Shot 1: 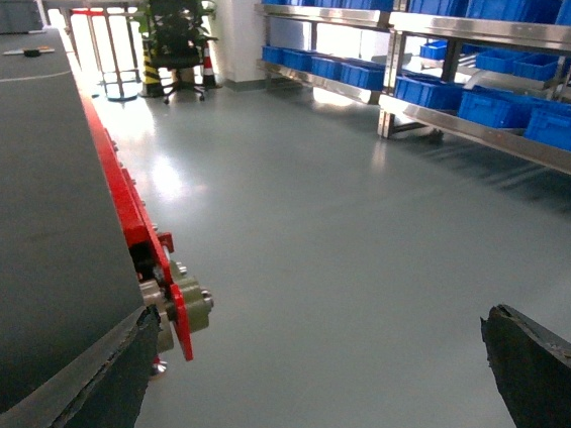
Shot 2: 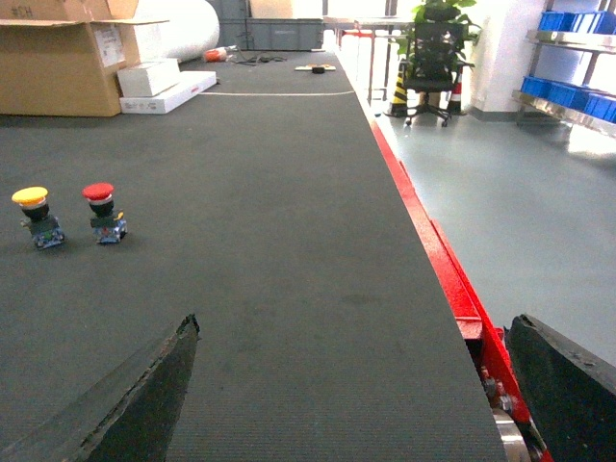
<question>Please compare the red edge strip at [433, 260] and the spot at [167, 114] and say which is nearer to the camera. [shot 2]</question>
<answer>the red edge strip at [433, 260]</answer>
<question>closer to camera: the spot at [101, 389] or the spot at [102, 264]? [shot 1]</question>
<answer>the spot at [101, 389]</answer>
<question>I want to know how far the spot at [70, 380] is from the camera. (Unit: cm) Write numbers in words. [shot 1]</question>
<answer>seven centimetres</answer>
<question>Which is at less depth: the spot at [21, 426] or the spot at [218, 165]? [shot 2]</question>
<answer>the spot at [21, 426]</answer>
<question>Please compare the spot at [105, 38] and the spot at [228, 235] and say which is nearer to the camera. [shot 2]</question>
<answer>the spot at [228, 235]</answer>
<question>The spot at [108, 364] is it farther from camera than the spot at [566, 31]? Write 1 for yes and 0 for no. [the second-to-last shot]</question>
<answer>0</answer>
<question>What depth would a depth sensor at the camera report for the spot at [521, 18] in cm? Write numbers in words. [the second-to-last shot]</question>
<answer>two hundred eleven centimetres</answer>
